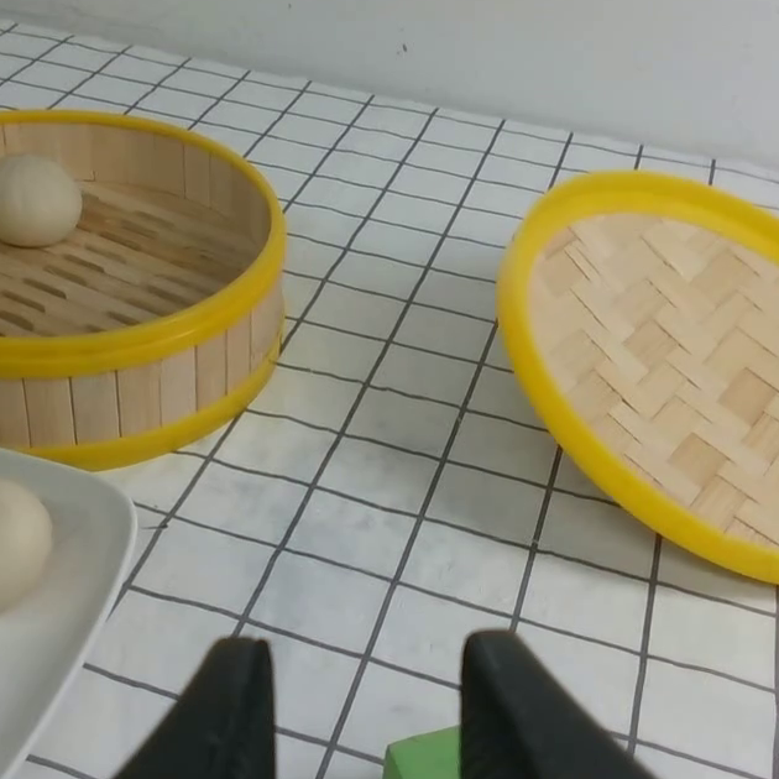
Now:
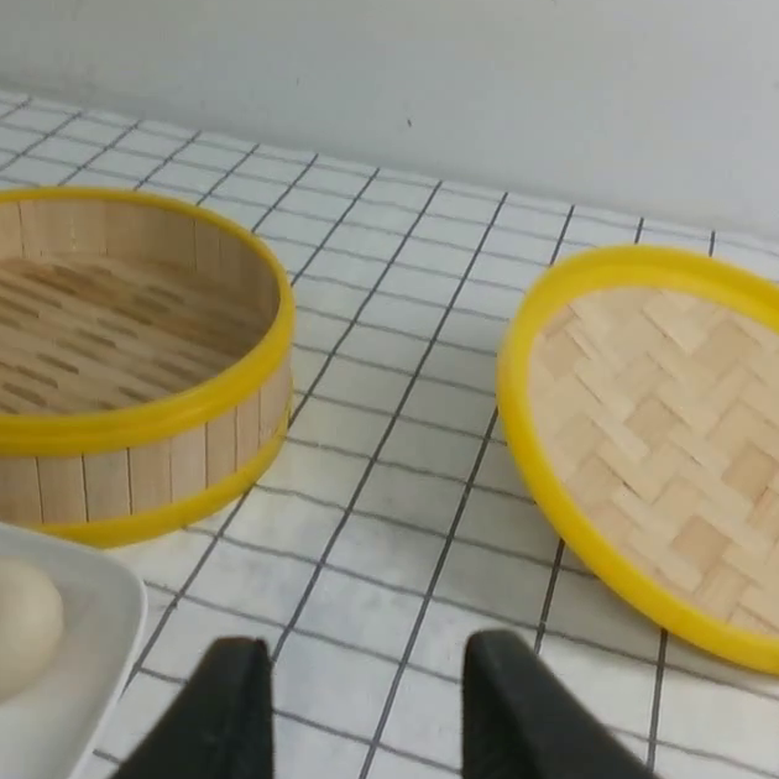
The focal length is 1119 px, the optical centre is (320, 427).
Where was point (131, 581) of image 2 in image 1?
[121, 503]
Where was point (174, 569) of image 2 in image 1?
[165, 490]
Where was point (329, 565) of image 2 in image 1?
[321, 487]
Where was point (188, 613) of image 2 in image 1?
[179, 533]
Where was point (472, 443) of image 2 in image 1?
[466, 368]
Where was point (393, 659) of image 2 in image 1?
[385, 578]
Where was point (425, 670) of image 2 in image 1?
[417, 588]
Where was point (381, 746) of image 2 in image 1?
[372, 660]
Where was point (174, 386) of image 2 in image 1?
[163, 310]
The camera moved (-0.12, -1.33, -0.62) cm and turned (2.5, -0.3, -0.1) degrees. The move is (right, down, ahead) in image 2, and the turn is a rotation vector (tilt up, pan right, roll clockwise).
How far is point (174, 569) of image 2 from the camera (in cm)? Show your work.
In image 1: (165, 490)
Lens distortion: small
With the camera's turn undone = (165, 490) rotated by (-2.5, 0.3, 0.1) degrees = (170, 539)
Parallax in y = 539 - 569 = -30 px
Pixels from centre = 539 - 427 = 112 px
Depth = (focal length · move down - pixels from centre · move ahead) / parallax = (1119 · (-1.33) - 112 · (-0.62)) / (-30) = (-1488.27 - (-69.44)) / (-30) = -1418.83 / (-30) = 47.3 cm
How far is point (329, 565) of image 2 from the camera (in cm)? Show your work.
In image 1: (321, 487)
Lens distortion: small
With the camera's turn undone = (321, 487) rotated by (-2.5, 0.3, 0.1) degrees = (327, 536)
Parallax in y = 536 - 565 = -29 px
Pixels from centre = 536 - 427 = 109 px
Depth = (focal length · move down - pixels from centre · move ahead) / parallax = (1119 · (-1.33) - 109 · (-0.62)) / (-29) = (-1488.27 - (-67.58)) / (-29) = -1420.69 / (-29) = 49.0 cm
